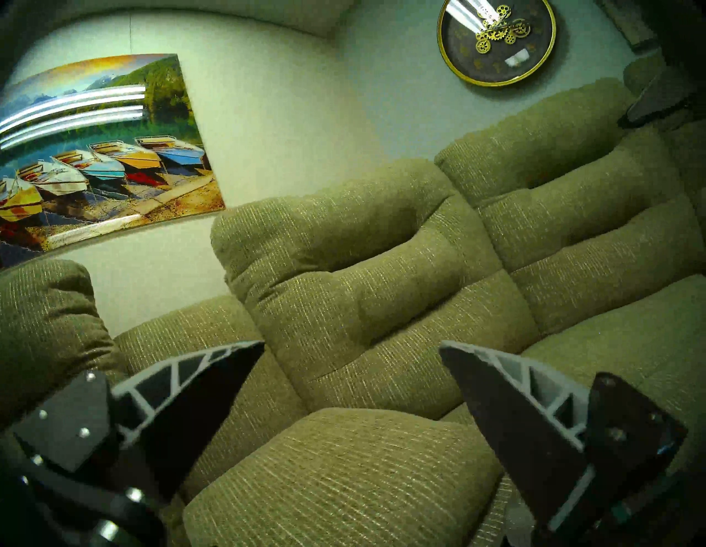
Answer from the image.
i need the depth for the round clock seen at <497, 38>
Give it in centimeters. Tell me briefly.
The distance between the lens and the round clock seen at <497, 38> is 101.1 cm.

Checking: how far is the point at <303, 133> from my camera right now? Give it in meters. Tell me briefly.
The camera is separated from the point at <303, 133> by 1.334 m.

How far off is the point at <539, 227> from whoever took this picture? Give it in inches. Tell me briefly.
The depth of the point at <539, 227> is 27.3 in.

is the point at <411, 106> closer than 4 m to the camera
Yes

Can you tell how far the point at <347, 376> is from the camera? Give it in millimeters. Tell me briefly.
The point at <347, 376> is at a depth of 556 mm.

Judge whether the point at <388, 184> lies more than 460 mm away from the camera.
Yes

